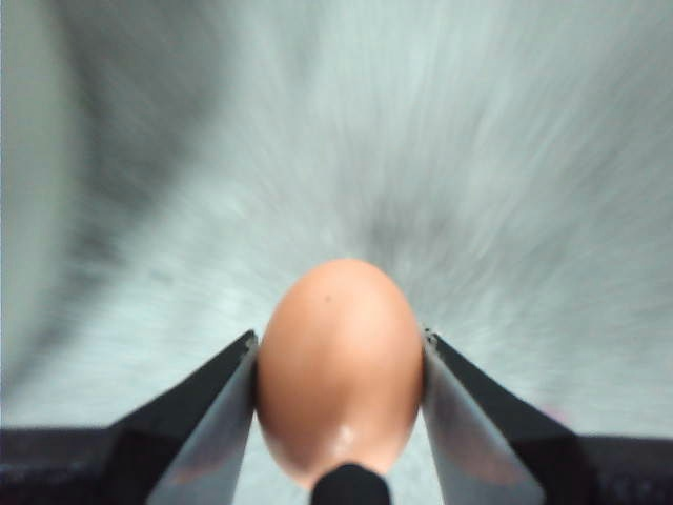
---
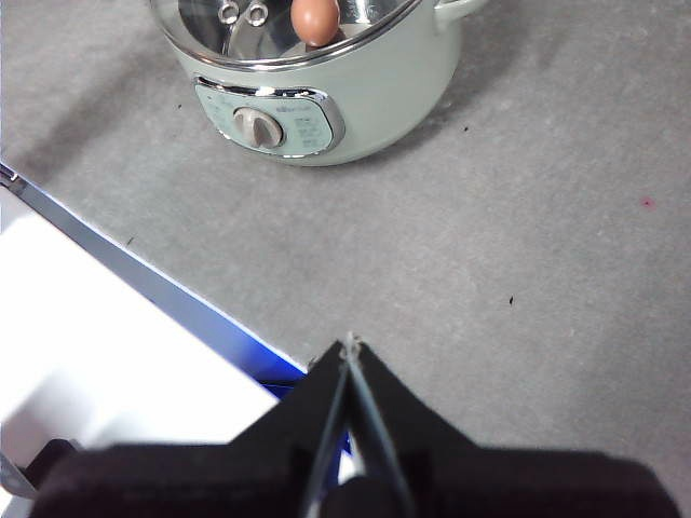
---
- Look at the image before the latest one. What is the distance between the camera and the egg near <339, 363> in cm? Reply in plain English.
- Relative to the camera, the egg near <339, 363> sits at a depth of 10.4 cm.
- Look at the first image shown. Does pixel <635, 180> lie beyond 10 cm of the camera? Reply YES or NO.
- YES
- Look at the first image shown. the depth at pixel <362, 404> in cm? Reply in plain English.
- The distance between the lens and pixel <362, 404> is 10.3 cm.
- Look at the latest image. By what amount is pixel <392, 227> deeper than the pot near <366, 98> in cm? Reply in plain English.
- The difference in camera distance, pixel <392, 227> minus the pot near <366, 98>, is 5.5 cm.
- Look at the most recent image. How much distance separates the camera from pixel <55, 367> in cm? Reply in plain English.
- Pixel <55, 367> sits 41.6 cm from the camera.
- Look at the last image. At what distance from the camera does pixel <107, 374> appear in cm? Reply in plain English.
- The camera sees pixel <107, 374> at a depth of 40.5 cm.
